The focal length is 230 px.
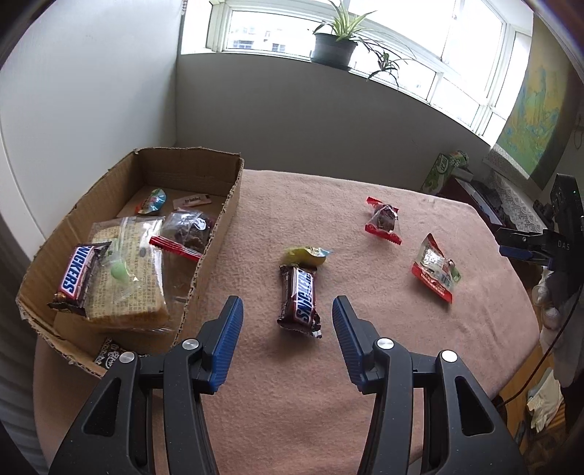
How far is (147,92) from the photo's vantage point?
0.361 metres

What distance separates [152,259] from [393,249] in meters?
0.287

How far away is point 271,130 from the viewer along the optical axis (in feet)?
2.317

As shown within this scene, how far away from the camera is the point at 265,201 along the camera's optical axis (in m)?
0.299

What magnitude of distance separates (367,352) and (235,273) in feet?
0.545

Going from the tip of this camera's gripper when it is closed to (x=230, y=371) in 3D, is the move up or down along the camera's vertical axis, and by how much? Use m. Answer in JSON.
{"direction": "down", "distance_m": 0.067}

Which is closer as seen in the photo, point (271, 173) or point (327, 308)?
point (327, 308)

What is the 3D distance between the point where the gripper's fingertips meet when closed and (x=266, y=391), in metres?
0.083

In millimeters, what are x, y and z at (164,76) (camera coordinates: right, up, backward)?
(-339, 454, -418)

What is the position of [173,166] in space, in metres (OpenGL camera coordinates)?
(-0.156, 0.102, -0.263)

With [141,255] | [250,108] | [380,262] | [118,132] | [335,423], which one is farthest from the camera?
[250,108]

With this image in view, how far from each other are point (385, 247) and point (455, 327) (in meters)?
0.148

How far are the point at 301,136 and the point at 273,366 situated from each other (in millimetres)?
748

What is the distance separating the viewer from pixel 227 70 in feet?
1.723

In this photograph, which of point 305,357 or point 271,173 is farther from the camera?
point 271,173

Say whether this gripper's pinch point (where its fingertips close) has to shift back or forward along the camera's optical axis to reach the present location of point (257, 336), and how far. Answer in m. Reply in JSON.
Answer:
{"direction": "forward", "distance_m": 0.045}

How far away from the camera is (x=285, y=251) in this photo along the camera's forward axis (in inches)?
9.79

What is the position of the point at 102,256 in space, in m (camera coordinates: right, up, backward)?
(-0.160, -0.012, -0.144)

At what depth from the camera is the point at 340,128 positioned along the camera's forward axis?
725 mm

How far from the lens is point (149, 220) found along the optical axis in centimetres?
18.8

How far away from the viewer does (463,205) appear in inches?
18.02

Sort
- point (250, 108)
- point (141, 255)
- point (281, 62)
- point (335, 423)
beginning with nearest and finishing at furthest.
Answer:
point (335, 423) → point (141, 255) → point (281, 62) → point (250, 108)

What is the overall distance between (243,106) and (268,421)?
77.2 cm

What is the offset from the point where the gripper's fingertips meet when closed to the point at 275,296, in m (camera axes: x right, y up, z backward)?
(-0.012, -0.016, -0.077)

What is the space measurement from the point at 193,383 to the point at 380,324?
0.193m

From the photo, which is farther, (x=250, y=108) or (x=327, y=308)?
(x=250, y=108)

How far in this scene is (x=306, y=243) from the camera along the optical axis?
263 mm
